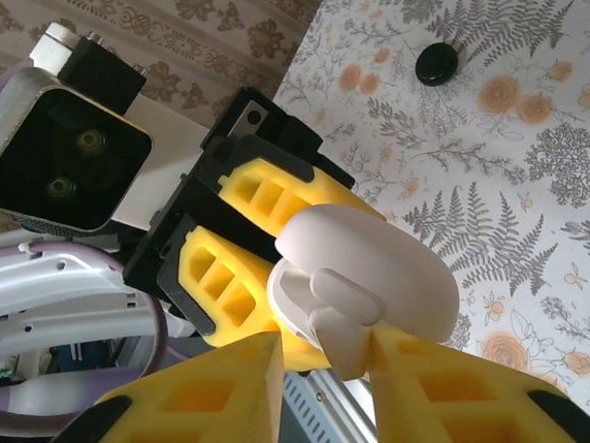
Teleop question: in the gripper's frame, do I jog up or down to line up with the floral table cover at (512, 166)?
down
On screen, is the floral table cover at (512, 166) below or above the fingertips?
above
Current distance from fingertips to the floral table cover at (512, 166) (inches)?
13.7
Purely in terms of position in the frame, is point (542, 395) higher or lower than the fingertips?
lower
